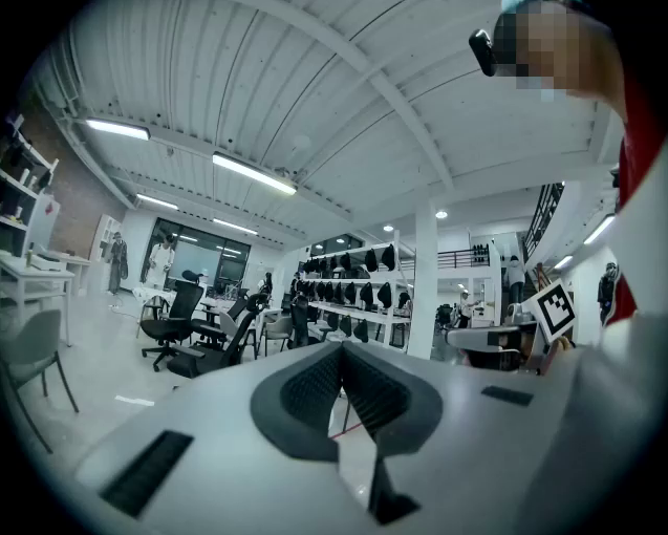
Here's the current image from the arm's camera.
How far apart are the spot at (416, 215) and the spot at (352, 286) in real space, point to point in m? Just the number.
=> 1.35
Looking at this photo, is the spot at (331, 276) farther from the camera than the spot at (347, 321)? Return a boolean.
=> True
For this image, is the camera closer to the spot at (369, 217) or not, when compared with the spot at (352, 286)? Return a boolean.
=> False
Say the depth of the spot at (416, 215). [m] Just the number.
=> 2.01
